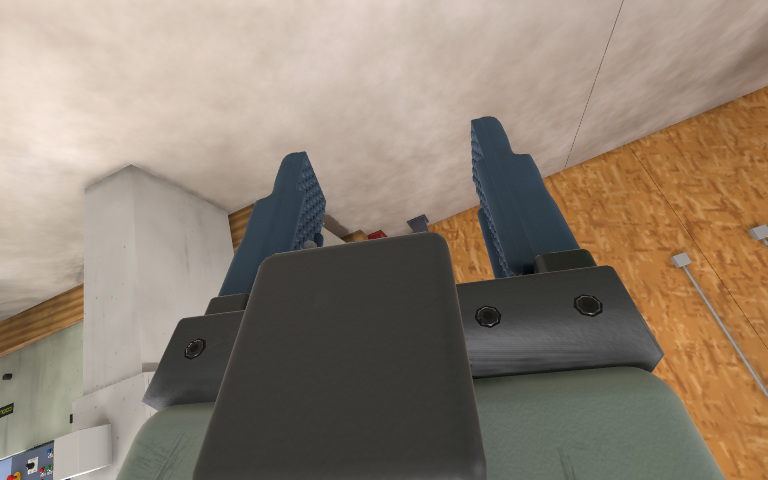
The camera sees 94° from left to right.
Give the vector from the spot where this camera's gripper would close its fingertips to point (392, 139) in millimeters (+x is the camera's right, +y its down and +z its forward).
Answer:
(41, -494, 1741)

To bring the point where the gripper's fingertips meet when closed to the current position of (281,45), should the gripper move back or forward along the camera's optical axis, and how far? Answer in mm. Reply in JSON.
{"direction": "forward", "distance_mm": 1081}

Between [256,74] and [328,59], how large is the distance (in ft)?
0.876

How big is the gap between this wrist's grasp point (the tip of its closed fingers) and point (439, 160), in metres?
2.150

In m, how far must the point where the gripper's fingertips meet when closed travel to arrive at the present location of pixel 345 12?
1.276

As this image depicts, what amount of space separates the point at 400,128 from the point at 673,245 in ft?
7.149

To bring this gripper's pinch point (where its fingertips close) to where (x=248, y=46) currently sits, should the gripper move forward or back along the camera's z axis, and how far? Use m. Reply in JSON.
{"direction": "forward", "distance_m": 1.049}

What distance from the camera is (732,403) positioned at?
87.96 inches

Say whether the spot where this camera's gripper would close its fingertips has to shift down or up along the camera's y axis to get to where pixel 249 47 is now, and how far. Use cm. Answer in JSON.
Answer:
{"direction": "up", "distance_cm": 61.0}

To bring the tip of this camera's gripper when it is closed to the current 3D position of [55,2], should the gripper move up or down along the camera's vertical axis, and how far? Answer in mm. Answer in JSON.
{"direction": "up", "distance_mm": 585}

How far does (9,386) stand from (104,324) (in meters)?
1.760

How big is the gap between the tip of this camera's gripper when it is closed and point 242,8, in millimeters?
1227

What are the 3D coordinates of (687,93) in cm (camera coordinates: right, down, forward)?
(201.7, -97.4, 240.5)

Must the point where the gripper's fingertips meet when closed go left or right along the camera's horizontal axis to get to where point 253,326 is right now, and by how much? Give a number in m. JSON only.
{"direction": "left", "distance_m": 0.021}

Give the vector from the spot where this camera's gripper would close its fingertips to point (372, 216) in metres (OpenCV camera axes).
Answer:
(-0.088, -0.140, 2.503)

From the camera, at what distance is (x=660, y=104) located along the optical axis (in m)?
2.430

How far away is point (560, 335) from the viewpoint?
63 millimetres

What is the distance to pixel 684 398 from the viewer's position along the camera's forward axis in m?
2.309

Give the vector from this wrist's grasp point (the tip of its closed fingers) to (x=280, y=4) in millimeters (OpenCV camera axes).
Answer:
(-322, -692, 959)

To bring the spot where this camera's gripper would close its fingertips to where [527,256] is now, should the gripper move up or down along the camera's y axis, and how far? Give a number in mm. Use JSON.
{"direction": "down", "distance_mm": 37}
